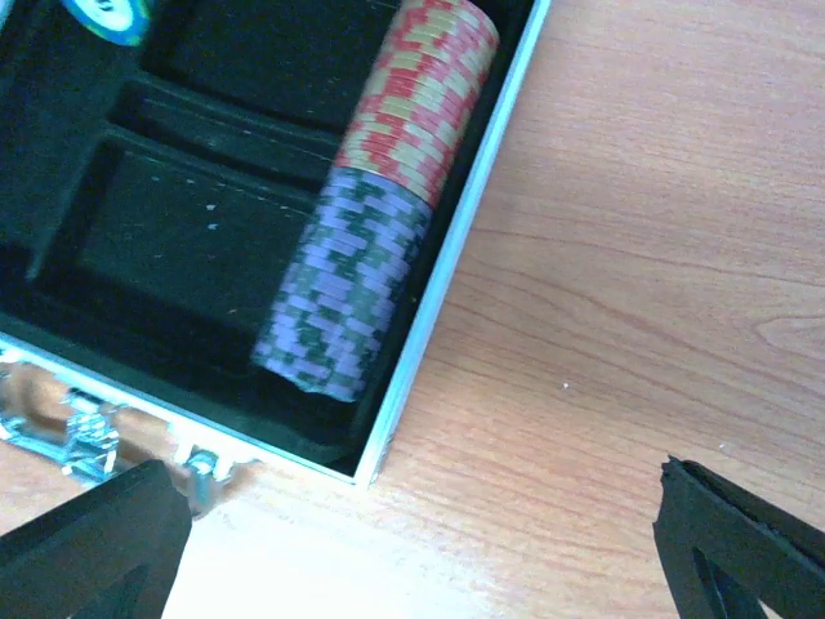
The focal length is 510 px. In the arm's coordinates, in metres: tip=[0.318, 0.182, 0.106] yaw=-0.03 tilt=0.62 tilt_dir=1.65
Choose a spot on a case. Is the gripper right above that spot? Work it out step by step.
Case: at (164, 161)
Spot straight below the gripper: (441, 442)
Offset right in the image ≈ -0.115 m
Offset up in the image ≈ 0.113 m
Image right, in the arm's axes = (cos(yaw), sin(yaw)) = (cos(-0.03), sin(-0.03)) = (1.000, -0.030)
Image up, in the arm's axes = (-sin(yaw), cos(yaw)) = (0.030, 1.000)
Move = offset right * image right + offset up * image up = -0.115 * (1.000, -0.030) + 0.113 * (0.030, 1.000) = (-0.112, 0.116) m
New position = tip + move = (0.318, 0.182) + (-0.112, 0.116) = (0.206, 0.298) m
Distance to move = sqrt((-0.112)^2 + 0.116^2) = 0.161 m
Lined up (within 0.02 m)? 0.161 >= 0.02, so no
